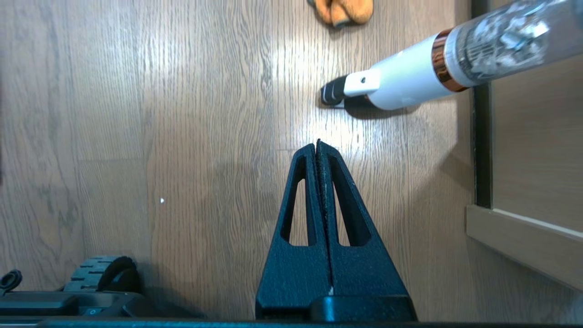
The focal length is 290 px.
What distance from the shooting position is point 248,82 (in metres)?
0.556

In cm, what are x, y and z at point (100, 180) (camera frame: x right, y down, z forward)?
(-37.0, 3.5, 56.4)

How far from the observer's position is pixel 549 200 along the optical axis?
1.319 feet

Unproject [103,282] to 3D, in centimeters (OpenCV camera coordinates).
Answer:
(-29.8, 19.1, 45.9)

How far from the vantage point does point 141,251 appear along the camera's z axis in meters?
0.566

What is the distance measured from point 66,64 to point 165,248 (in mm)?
400

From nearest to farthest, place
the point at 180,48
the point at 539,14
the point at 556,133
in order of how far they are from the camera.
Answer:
the point at 539,14 → the point at 556,133 → the point at 180,48

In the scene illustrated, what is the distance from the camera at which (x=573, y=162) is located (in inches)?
14.54

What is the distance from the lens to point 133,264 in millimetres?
545

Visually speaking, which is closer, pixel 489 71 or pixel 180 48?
pixel 489 71

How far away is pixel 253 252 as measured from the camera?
1.853 feet

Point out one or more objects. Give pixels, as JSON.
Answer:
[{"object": "cloth", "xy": [343, 9]}]

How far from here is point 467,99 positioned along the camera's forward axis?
560 millimetres

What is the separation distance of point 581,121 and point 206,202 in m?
0.575

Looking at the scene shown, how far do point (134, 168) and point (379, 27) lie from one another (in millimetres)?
543

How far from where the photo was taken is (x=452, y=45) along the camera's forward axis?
1.064ft

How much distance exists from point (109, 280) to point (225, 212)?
21.6 cm

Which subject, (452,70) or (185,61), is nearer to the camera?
(452,70)
